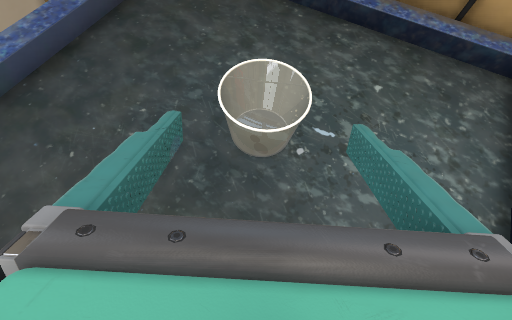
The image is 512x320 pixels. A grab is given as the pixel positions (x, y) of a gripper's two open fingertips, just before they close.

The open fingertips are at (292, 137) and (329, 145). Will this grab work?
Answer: No

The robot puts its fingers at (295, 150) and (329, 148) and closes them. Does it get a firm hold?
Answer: No

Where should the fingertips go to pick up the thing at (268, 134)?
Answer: [[211, 102], [235, 105]]

